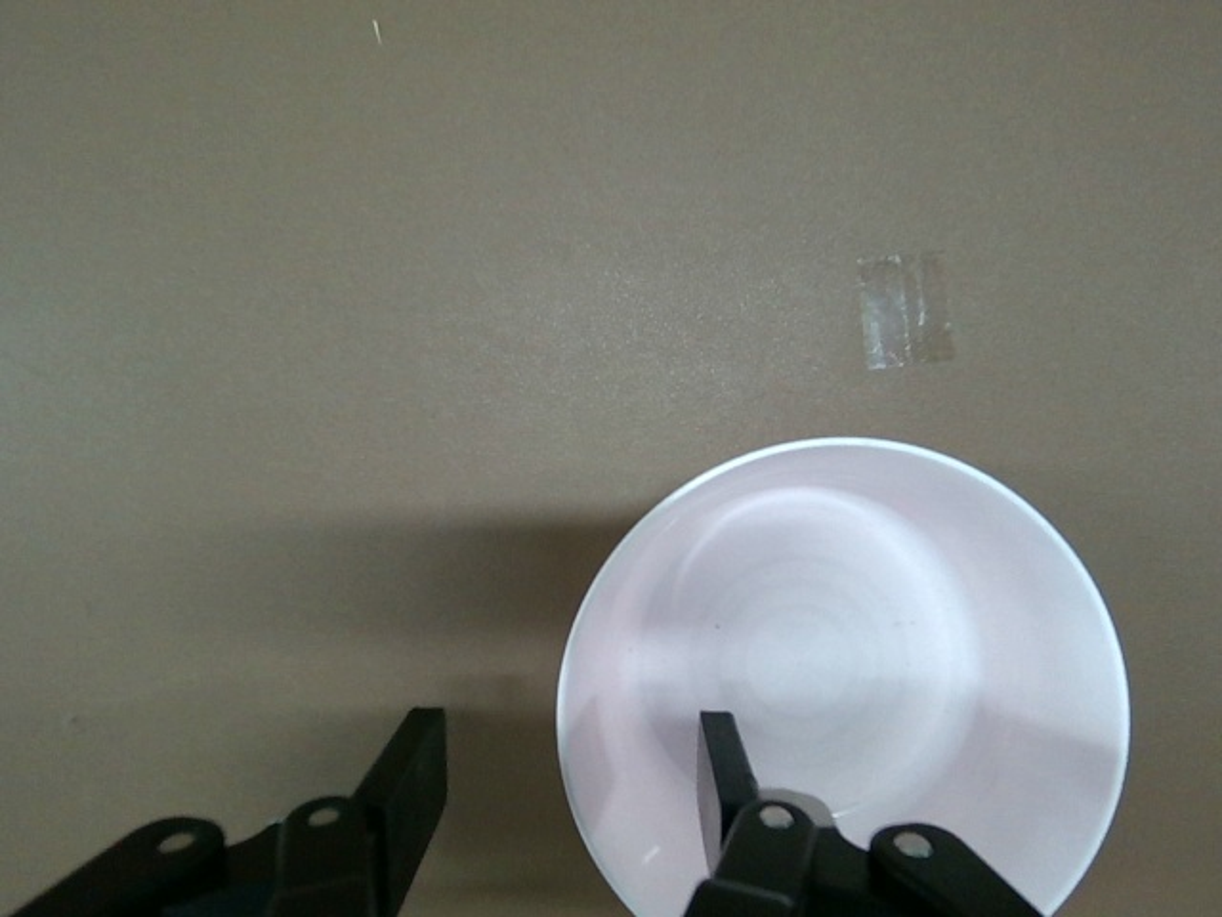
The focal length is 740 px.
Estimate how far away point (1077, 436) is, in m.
0.195
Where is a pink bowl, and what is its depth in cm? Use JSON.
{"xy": [860, 648], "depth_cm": 19.7}
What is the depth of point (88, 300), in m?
0.199
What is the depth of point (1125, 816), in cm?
19.8
